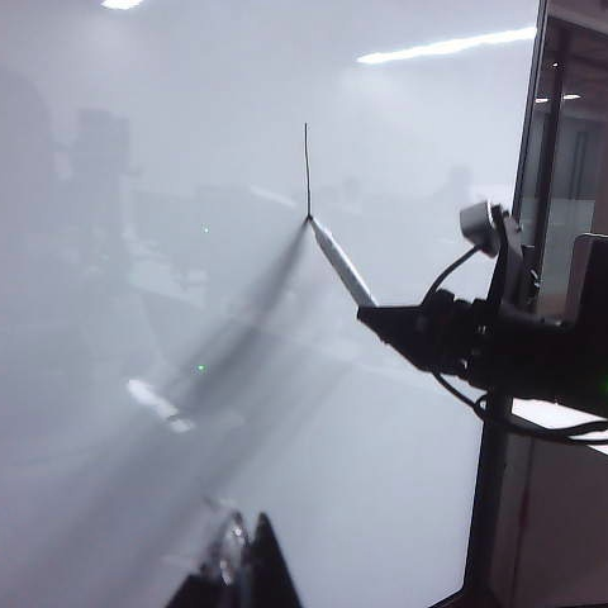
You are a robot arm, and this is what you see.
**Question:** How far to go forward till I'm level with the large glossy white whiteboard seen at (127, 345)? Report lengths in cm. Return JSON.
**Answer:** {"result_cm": 29.3}

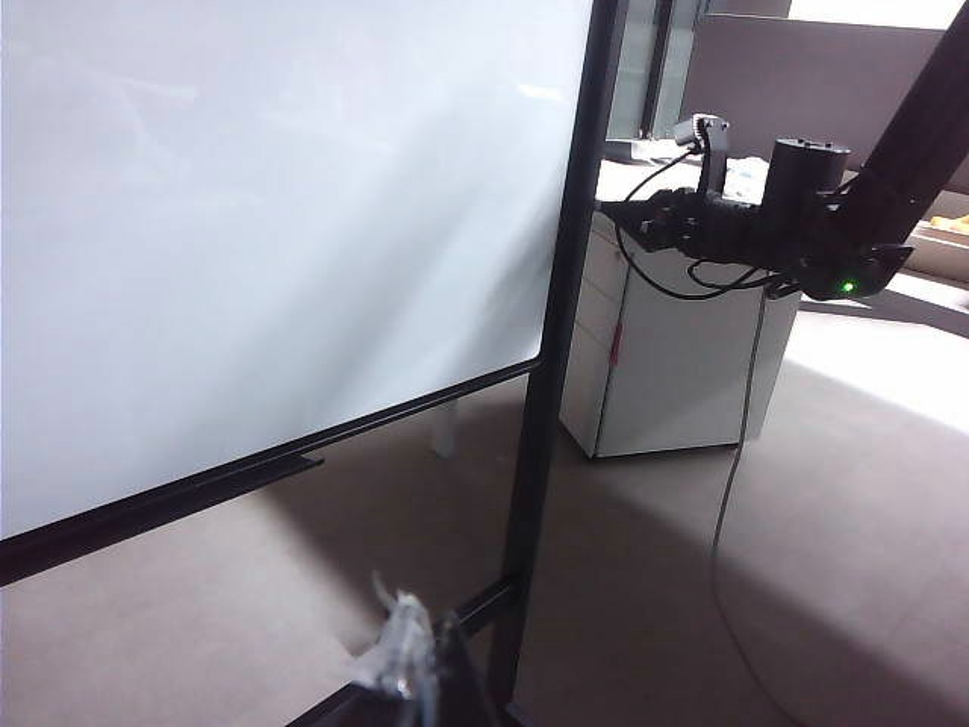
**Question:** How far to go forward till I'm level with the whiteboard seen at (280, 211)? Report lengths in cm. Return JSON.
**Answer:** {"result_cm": 40.5}

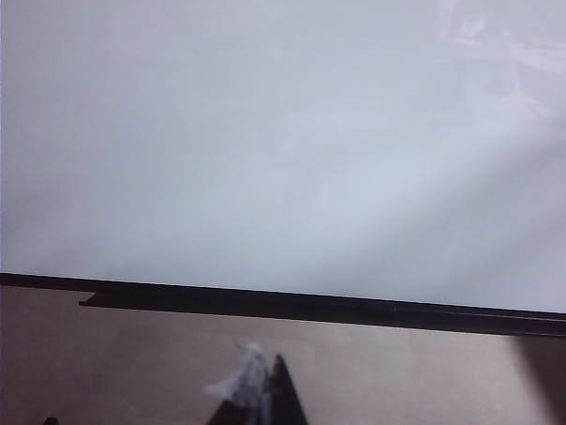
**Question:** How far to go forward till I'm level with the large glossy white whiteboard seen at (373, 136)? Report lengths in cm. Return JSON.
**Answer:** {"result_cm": 30.4}

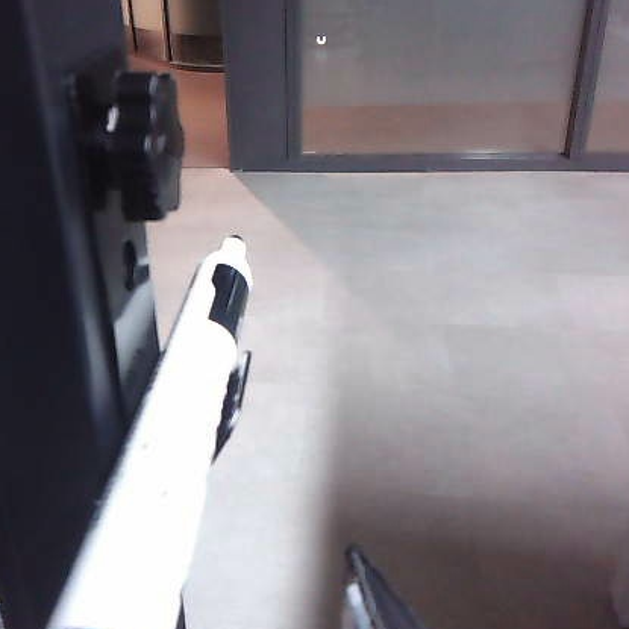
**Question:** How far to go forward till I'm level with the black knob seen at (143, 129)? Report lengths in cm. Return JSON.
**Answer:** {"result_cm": 3.1}

